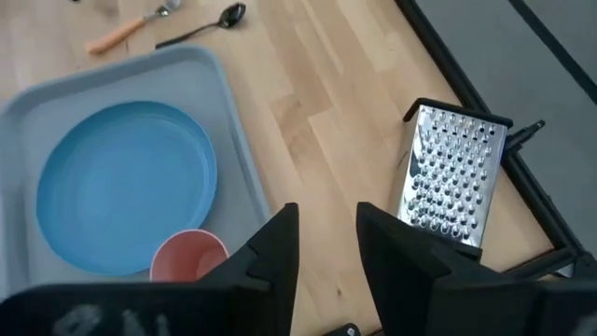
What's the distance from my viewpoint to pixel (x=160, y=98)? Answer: I'd say 494 millimetres.
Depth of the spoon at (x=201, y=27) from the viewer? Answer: Depth: 547 millimetres.
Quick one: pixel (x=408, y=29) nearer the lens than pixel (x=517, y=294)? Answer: no
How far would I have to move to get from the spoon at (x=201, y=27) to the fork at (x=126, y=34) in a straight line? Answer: The distance is about 135 millimetres.
